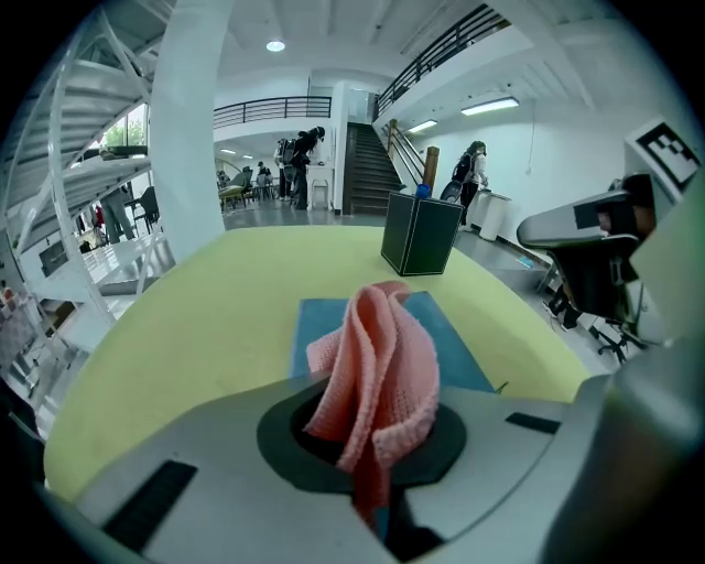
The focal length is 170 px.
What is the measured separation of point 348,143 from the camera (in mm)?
1949

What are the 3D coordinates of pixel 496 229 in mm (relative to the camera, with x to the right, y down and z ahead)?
(2333, -884, 2189)

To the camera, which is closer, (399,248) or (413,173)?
(399,248)

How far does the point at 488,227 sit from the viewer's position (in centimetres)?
224.2

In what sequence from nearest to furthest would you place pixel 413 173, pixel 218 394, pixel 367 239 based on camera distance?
pixel 218 394
pixel 367 239
pixel 413 173

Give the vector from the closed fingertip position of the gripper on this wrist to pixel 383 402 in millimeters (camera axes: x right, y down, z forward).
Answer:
(5, 1, -45)

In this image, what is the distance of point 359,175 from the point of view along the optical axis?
3047mm

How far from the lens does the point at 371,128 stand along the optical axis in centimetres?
428.1

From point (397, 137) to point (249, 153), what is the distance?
14.938 feet

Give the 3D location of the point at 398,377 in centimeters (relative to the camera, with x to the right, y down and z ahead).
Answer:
(2.0, 4.3, 6.9)

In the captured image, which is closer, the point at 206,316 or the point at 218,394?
the point at 218,394

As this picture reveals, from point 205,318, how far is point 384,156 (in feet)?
15.648

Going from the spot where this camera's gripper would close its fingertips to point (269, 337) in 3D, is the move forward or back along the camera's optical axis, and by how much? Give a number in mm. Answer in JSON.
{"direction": "forward", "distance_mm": 31}

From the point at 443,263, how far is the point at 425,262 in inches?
1.46

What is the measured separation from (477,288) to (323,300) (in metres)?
0.242

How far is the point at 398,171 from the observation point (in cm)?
337.2

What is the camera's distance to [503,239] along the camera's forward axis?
2.262 meters

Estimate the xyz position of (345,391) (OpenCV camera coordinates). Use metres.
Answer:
(-0.004, 0.052, 0.071)

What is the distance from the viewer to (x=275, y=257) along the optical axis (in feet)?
0.918

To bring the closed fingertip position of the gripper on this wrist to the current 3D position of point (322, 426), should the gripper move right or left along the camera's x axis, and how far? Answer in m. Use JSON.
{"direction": "left", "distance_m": 0.023}

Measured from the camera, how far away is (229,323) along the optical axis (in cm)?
14.8

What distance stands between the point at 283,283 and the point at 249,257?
12.3 cm

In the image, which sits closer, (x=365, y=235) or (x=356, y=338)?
(x=356, y=338)

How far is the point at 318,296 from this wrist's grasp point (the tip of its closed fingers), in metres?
0.108

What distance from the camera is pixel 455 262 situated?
311 mm

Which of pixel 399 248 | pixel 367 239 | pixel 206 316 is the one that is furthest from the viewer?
pixel 367 239

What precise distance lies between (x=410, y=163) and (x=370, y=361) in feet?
13.226
